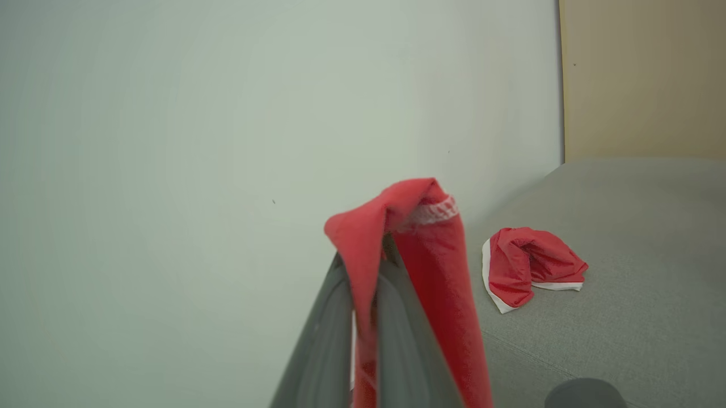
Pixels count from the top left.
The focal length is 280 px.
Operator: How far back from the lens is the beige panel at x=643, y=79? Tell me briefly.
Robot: I'd say 0.997 m.
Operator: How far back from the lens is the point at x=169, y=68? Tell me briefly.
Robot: I'd say 0.421 m.
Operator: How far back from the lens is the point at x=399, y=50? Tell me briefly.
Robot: I'd say 0.684 m.
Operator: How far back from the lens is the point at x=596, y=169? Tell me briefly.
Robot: I'd say 0.940 m.
